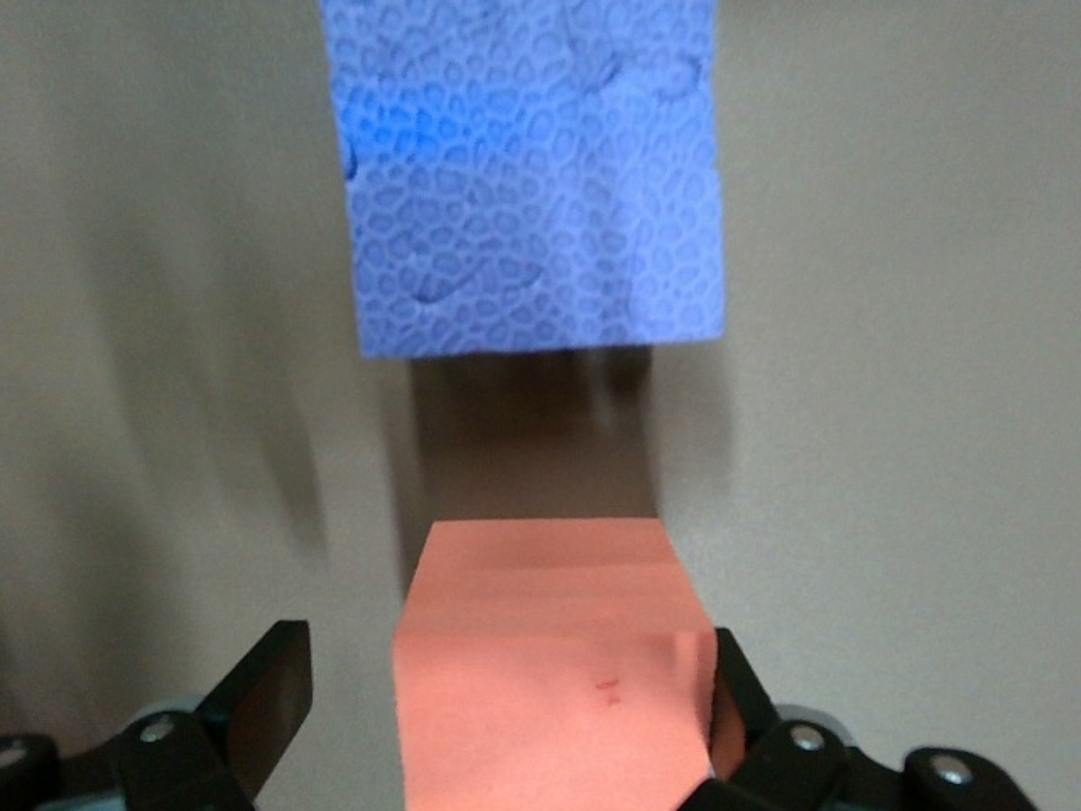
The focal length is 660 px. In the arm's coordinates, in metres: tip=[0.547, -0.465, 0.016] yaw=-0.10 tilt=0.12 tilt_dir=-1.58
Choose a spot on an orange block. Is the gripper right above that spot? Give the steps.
Orange block: at (549, 678)
Going straight down, the gripper lands at: (504, 660)
Offset right in the image ≈ 0.011 m
Offset up in the image ≈ 0.019 m, ignoring height (the point only appears below the landing spot because of the viewpoint)
Image right, in the arm's axes = (cos(yaw), sin(yaw)) = (cos(-0.10), sin(-0.10)) = (0.995, -0.100)
Image up, in the arm's axes = (-sin(yaw), cos(yaw)) = (0.100, 0.995)
Move = offset right × image right + offset up × image up = 0.011 × (0.995, -0.100) + 0.019 × (0.100, 0.995) = (0.013, 0.018) m
Goal = tip + move = (0.547, -0.465) + (0.013, 0.018) = (0.560, -0.447) m
Length of the move = √(0.013² + 0.018²) = 0.022 m
Lined up (within 0.02 m)? 0.022 ≥ 0.02, so no
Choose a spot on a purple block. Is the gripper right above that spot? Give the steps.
Purple block: at (532, 169)
Going straight down, the gripper lands at: (504, 660)
Offset right in the image ≈ 0.010 m
Offset up in the image ≈ 0.111 m
Image right, in the arm's axes = (cos(yaw), sin(yaw)) = (cos(-0.10), sin(-0.10)) = (0.995, -0.100)
Image up, in the arm's axes = (-sin(yaw), cos(yaw)) = (0.100, 0.995)
Move = offset right × image right + offset up × image up = 0.010 × (0.995, -0.100) + 0.111 × (0.100, 0.995) = (0.021, 0.109) m
Goal = tip + move = (0.547, -0.465) + (0.021, 0.109) = (0.568, -0.356) m
Length of the move = √(0.021² + 0.109²) = 0.111 m
Lined up (within 0.02 m)? 0.111 ≥ 0.02, so no
